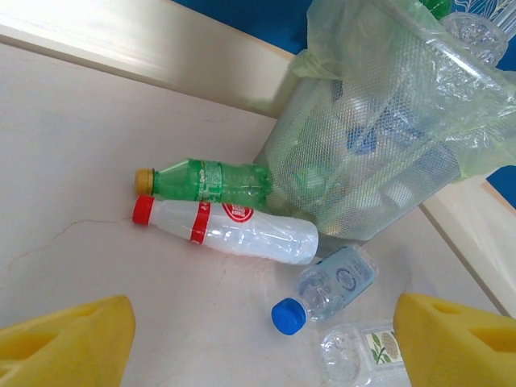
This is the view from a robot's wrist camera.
If the camera image were flipped horizontally, on which side of the yellowish cap at (x=143, y=179) would the blue cap at (x=289, y=314) appear, right or left?
left
Compared with the right side of the image, does the left side show more or less of the yellowish cap at (x=143, y=179)?
more
